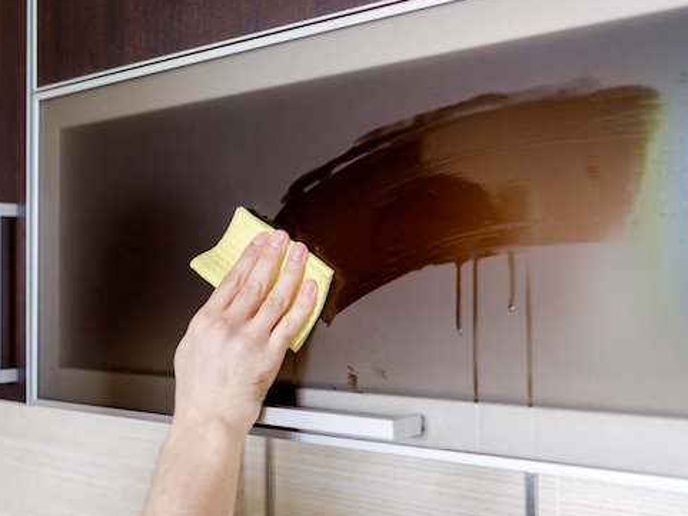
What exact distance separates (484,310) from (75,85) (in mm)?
538

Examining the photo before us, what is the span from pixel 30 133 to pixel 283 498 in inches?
22.0

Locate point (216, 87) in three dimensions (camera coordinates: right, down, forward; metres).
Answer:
(-0.12, -0.16, 0.68)

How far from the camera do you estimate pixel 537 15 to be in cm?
49

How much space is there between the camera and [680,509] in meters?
0.66

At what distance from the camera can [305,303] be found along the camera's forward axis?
61 centimetres

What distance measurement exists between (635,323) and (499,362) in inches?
3.9

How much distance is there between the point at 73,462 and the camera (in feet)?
4.08

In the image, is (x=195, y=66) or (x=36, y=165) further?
(x=36, y=165)

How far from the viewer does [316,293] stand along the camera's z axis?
0.61 meters

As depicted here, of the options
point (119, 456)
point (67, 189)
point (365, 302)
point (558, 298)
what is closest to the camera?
point (558, 298)

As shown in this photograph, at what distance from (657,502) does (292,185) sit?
0.46 meters

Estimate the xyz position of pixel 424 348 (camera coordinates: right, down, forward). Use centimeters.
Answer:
(6, 7, 55)

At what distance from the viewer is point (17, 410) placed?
4.39 ft

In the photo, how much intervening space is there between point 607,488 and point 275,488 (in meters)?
0.45

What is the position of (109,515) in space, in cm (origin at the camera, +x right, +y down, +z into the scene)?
(-38, 42, 118)

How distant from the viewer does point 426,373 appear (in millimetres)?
546

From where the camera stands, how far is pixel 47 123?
2.73 feet

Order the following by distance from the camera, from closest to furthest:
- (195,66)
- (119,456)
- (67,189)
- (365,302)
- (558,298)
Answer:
(558,298)
(365,302)
(195,66)
(67,189)
(119,456)

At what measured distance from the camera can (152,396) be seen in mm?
719

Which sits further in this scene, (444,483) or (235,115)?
(444,483)

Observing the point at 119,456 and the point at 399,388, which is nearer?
the point at 399,388

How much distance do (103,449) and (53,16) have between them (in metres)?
0.70
